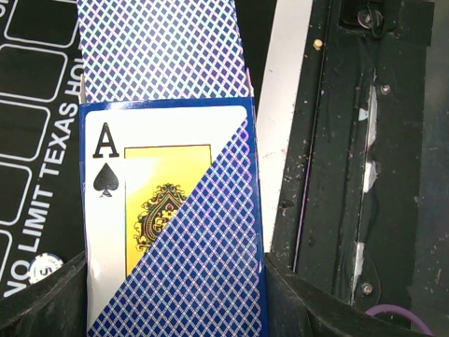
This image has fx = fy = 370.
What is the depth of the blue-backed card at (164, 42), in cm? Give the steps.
Actual size ≈ 6.4 cm
Endpoints: (80, 45), (240, 40)
Size in pixels = √((240 - 80)² + (45 - 40)²) = 160 px
Depth = focal length · actual size / size in pixels = 370 · 6.4 / 160 = 14.8 cm
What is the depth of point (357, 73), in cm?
44.9
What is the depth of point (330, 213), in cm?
41.1
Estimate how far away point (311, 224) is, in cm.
41.0
